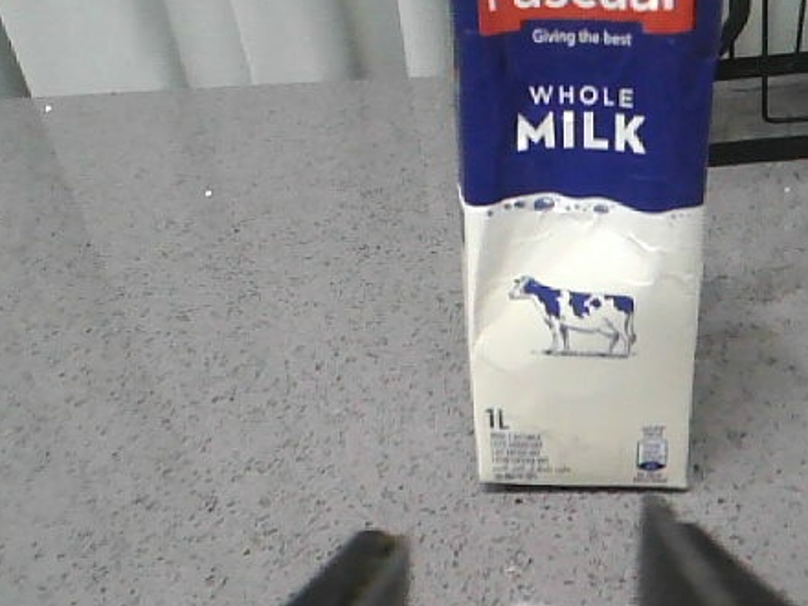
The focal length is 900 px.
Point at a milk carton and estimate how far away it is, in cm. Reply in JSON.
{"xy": [586, 74], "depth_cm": 23.6}
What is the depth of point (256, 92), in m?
0.68
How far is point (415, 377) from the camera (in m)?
0.39
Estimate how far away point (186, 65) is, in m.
0.70
